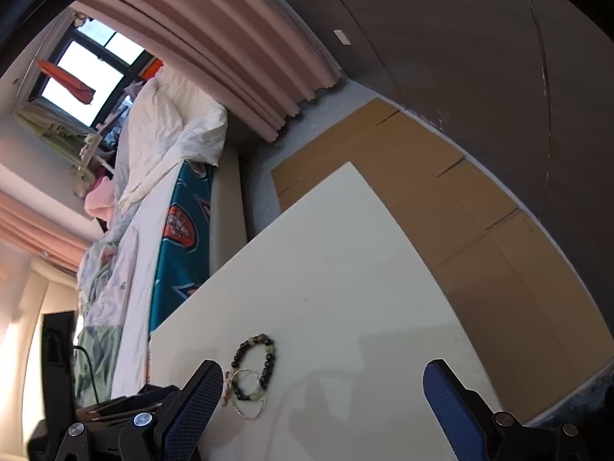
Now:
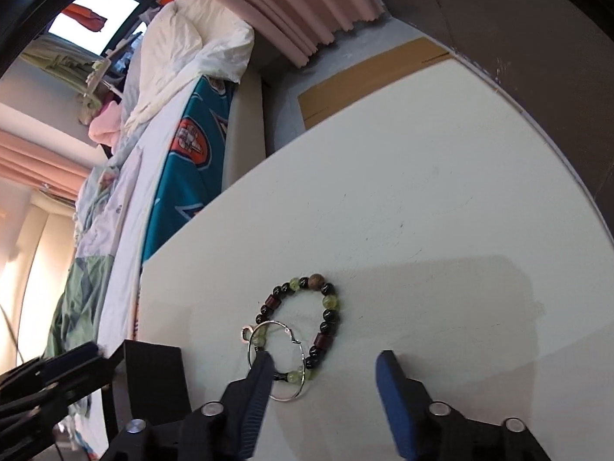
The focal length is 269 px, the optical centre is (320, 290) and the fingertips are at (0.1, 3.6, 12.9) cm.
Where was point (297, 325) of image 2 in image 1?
[255, 367]
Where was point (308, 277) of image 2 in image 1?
[258, 336]
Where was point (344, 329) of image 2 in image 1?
[278, 365]
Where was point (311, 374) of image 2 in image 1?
[264, 395]
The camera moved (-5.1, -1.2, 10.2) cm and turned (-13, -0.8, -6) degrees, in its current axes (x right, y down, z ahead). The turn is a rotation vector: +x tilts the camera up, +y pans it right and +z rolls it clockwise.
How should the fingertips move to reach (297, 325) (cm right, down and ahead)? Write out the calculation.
Same point in image 1: (255, 367)
Lens distortion: too large to triangulate
Depth ≈ 15.9 cm
Right of the camera = (x - centre x) * depth / focal length = (297 - 320) * 15.9 / 269 = -1.4 cm
Down from the camera = (y - centre y) * depth / focal length = (325 - 290) * 15.9 / 269 = 2.1 cm
From the fingertips = (right, down, depth) - fingertips = (-1.4, 2.1, 15.9) - (0.1, 3.6, 12.9) = (-1.5, -1.5, 3.0) cm
Would closing now pinch that exact spot? no
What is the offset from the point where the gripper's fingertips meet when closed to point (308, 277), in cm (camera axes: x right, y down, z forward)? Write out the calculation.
Same point in image 1: (258, 336)
Lens distortion: small
Without the rotation = (258, 336) rotated by (13, 0.8, 6) degrees = (261, 268)
Shift in x = 261 - 308 = -47 px
Pixels from centre = 261 - 320 = -59 px
Depth = (focal length * move right - pixels from centre * move ahead) / shift = (269 * (-5.1) - (-59) * 10.2) / (-47) = (-1371.9 - (-601.8)) / (-47) = -770.1 / (-47) = 16.4 cm
Right of the camera = (x - centre x) * depth / focal length = (308 - 320) * 16.4 / 269 = -0.7 cm
Down from the camera = (y - centre y) * depth / focal length = (277 - 290) * 16.4 / 269 = -0.8 cm
From the fingertips = (right, down, depth) - fingertips = (-0.7, -0.8, 16.4) - (0.1, 3.6, 12.9) = (-0.8, -4.4, 3.5) cm
Would closing now pinch that exact spot? no
